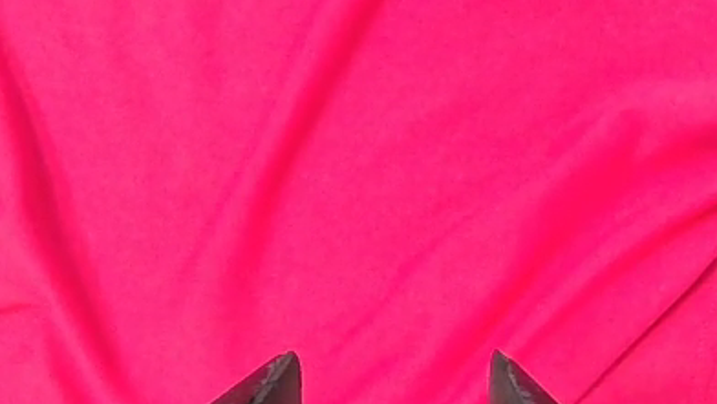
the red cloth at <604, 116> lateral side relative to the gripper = right
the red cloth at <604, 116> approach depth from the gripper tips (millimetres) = 142
